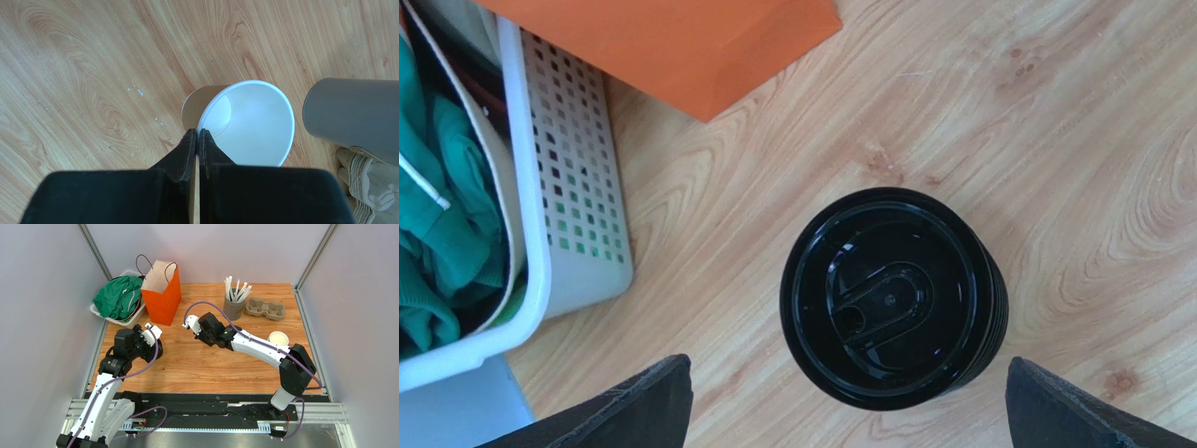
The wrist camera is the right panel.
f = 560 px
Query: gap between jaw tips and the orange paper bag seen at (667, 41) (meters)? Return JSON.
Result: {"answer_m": 0.23}
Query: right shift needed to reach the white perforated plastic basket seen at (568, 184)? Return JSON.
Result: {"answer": false}
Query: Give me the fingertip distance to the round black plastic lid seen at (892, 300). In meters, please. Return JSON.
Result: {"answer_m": 0.10}
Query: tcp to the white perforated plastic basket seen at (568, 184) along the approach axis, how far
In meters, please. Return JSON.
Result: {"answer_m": 0.18}
